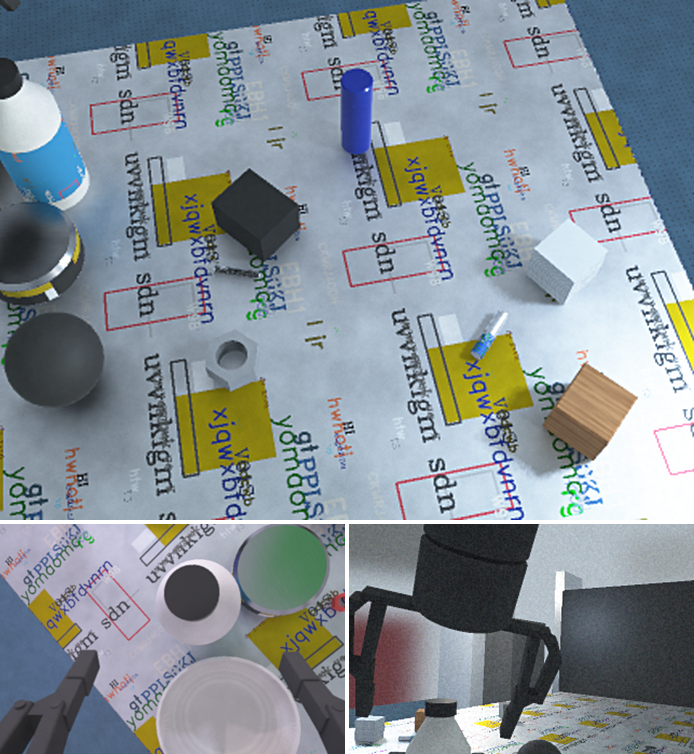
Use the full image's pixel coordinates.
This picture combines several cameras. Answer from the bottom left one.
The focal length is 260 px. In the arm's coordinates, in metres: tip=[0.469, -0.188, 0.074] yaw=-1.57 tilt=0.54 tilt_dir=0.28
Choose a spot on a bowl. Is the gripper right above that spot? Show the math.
Bowl: at (228, 725)
Going straight down, the gripper lands at: (201, 647)
Gap right in the picture ≈ 0.031 m
Gap up in the picture ≈ -0.085 m
Picture right, in the arm's axes = (cos(yaw), sin(yaw)) = (cos(-1.57), sin(-1.57)) = (0.001, -1.000)
Picture up, in the arm's axes = (-sin(yaw), cos(yaw)) = (1.000, 0.001)
Move = gap right * picture right + gap up * picture up = 0.031 * (0.001, -1.000) + (-0.085) * (1.000, 0.001) = (-0.085, -0.031) m
Target = tip + move = (0.469, -0.188) + (-0.085, -0.031) = (0.384, -0.219) m
Distance to move = sqrt((-0.085)^2 + (-0.031)^2) = 0.090 m
Lined up (within 0.02 m)? 0.090 >= 0.02, so no
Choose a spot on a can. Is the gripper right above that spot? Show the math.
Can: at (280, 569)
Going straight down, the gripper lands at: (201, 647)
Gap right in the picture ≈ 0.073 m
Gap up in the picture ≈ 0.075 m
Picture right, in the arm's axes = (cos(yaw), sin(yaw)) = (cos(-1.57), sin(-1.57)) = (0.001, -1.000)
Picture up, in the arm's axes = (-sin(yaw), cos(yaw)) = (1.000, 0.001)
Move = gap right * picture right + gap up * picture up = 0.073 * (0.001, -1.000) + 0.075 * (1.000, 0.001) = (0.075, -0.073) m
Target = tip + move = (0.469, -0.188) + (0.075, -0.073) = (0.544, -0.261) m
Distance to move = sqrt(0.075^2 + (-0.073)^2) = 0.105 m
Lined up (within 0.02 m)? 0.105 >= 0.02, so no
